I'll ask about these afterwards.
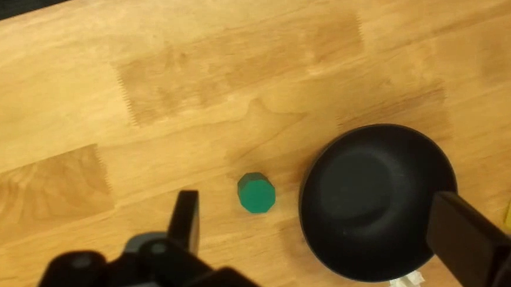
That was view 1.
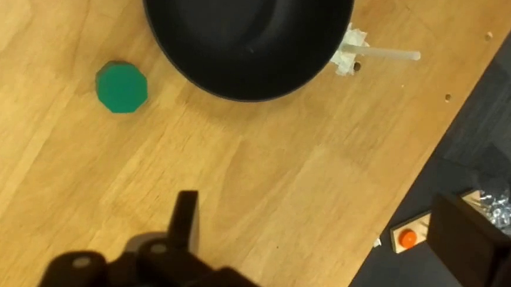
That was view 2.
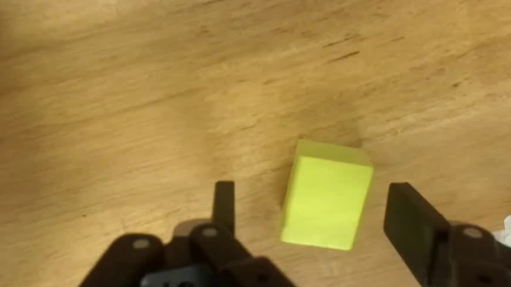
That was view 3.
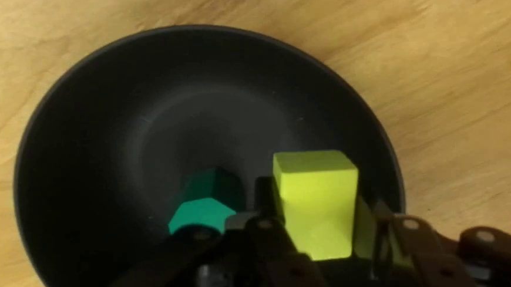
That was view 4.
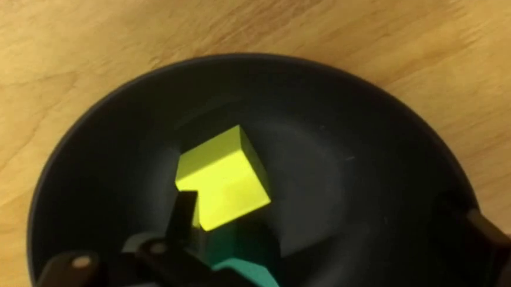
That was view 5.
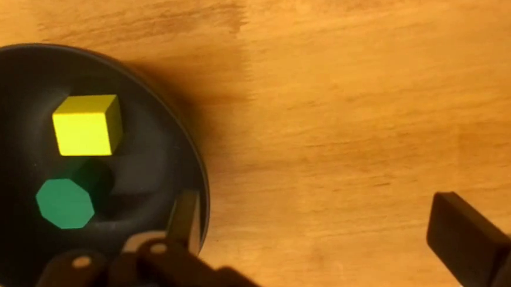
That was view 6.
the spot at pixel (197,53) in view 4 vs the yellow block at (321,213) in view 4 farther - the spot at pixel (197,53) in view 4
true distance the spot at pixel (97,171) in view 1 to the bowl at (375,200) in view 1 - 12.8in
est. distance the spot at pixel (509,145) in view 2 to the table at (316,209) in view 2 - 60.0in
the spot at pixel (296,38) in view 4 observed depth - 9.0in
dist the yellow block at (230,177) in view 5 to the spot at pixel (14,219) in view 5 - 5.4in
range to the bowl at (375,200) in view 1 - 20.4in
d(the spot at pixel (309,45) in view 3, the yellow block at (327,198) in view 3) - 2.4in
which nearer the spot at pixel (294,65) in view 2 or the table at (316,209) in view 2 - the spot at pixel (294,65) in view 2
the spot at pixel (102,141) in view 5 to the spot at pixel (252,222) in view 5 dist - 3.5in
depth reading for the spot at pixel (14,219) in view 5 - 9.2in
